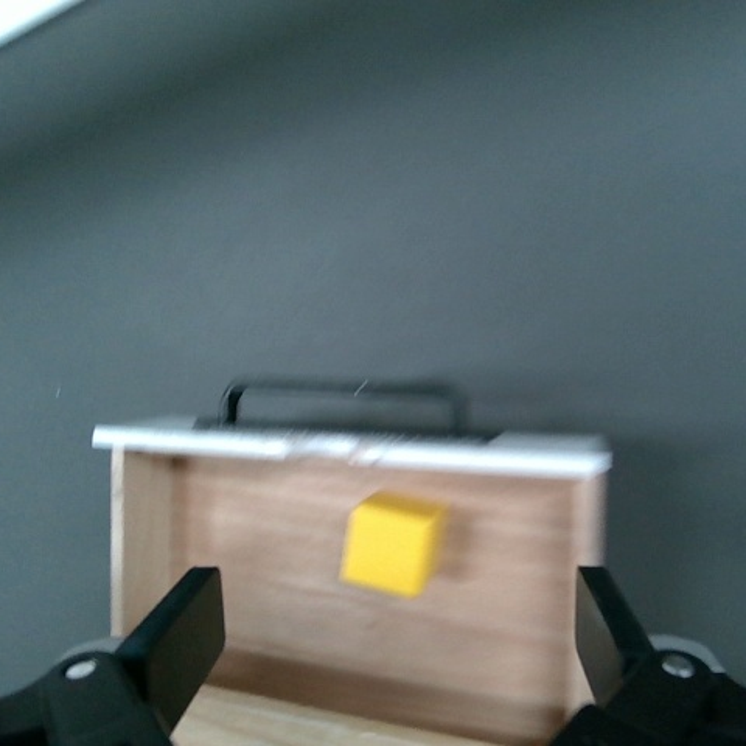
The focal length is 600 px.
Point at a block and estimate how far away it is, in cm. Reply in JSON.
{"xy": [392, 544], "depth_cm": 37.8}
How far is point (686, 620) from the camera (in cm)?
48.0
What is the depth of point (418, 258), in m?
0.506
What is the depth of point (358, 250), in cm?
51.6
